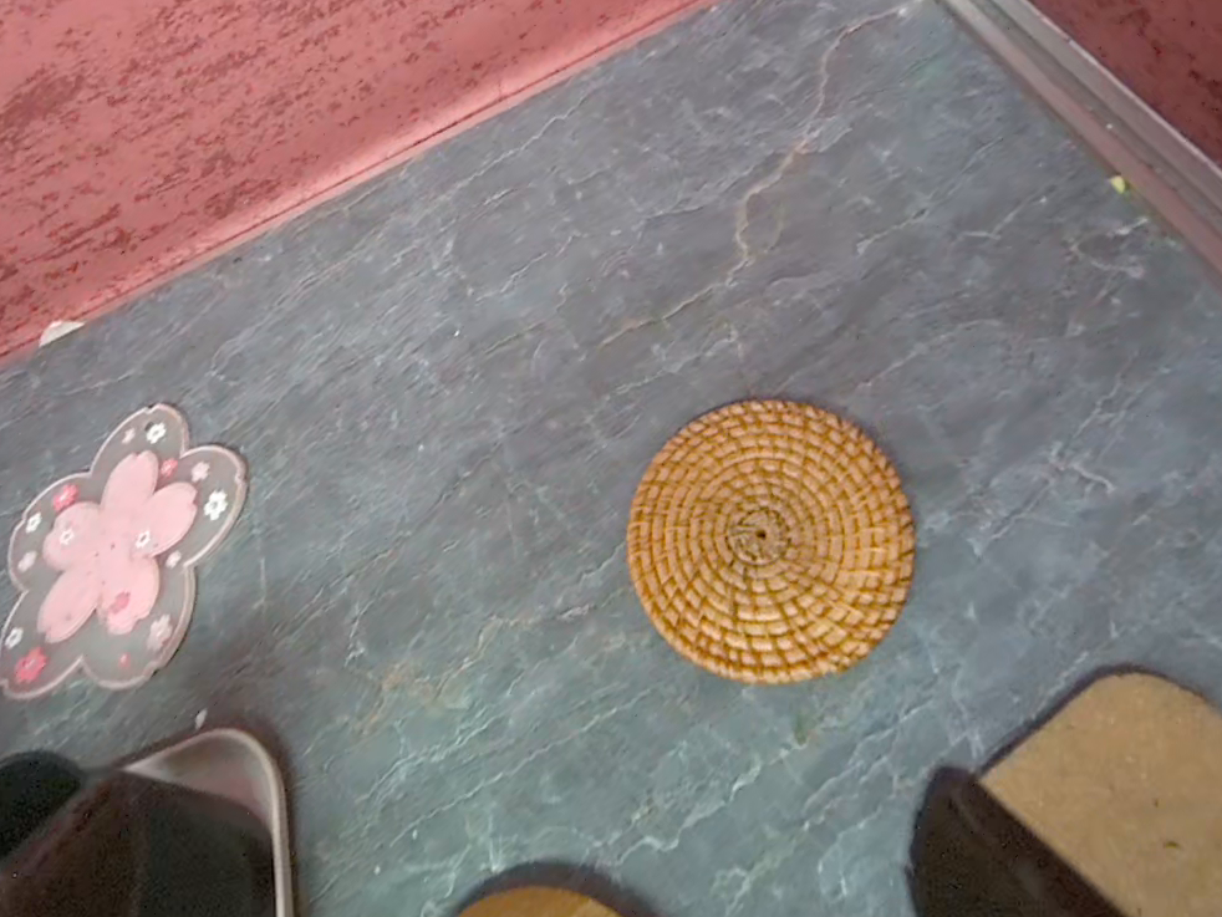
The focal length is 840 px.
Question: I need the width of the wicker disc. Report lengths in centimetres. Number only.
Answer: 11

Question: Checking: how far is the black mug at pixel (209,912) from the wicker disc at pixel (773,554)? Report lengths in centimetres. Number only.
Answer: 23

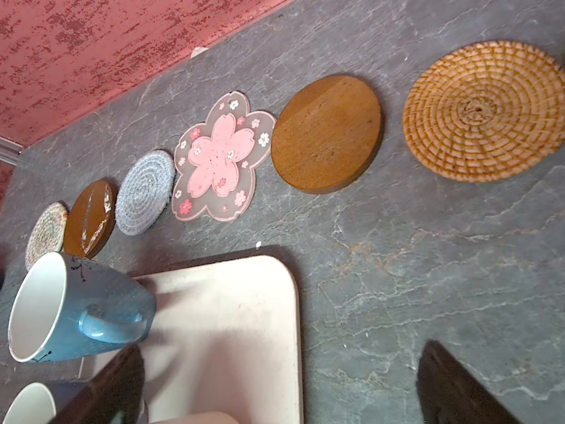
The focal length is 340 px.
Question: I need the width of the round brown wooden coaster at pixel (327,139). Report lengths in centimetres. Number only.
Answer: 11

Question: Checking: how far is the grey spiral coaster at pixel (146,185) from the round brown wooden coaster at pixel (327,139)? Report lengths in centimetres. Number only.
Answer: 25

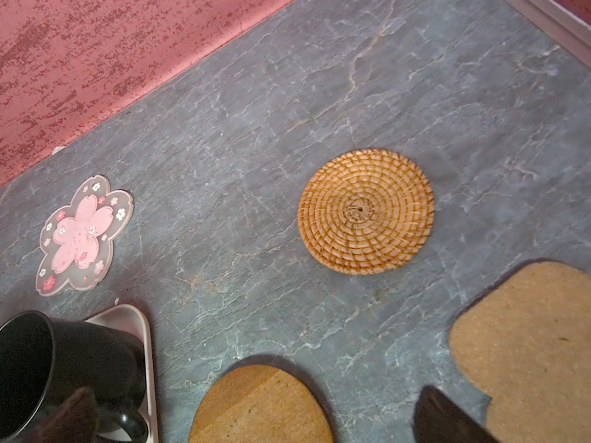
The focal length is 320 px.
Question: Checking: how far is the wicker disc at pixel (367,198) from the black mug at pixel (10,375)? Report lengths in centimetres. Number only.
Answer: 31

